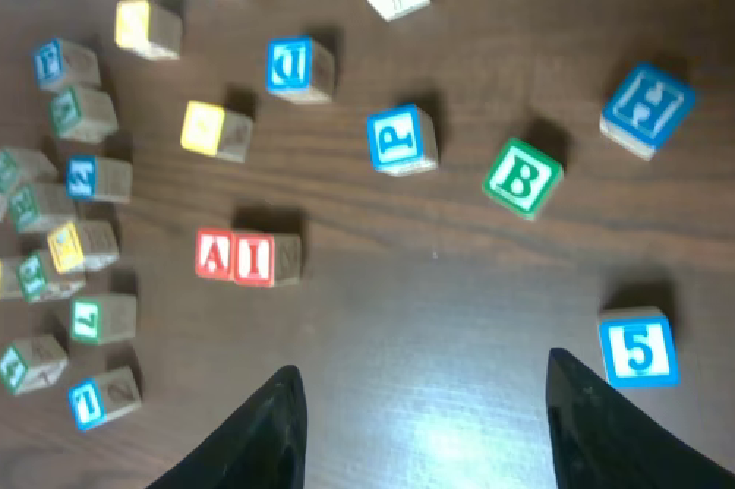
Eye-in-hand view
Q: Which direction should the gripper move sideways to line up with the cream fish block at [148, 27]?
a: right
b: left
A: b
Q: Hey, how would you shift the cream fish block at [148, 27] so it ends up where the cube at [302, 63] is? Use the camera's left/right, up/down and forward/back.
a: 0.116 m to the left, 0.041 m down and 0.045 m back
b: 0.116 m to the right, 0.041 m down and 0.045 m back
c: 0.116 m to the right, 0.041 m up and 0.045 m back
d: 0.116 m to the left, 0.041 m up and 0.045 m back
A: b
